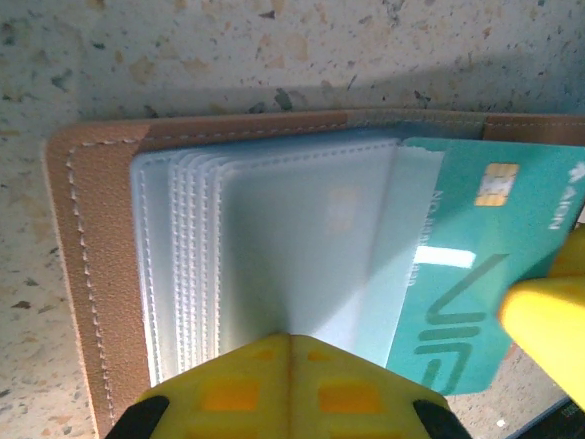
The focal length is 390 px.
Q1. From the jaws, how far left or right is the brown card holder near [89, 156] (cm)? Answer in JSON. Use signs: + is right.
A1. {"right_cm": -3.2}

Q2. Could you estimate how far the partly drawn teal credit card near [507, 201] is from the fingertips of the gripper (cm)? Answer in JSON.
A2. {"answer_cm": 6.5}

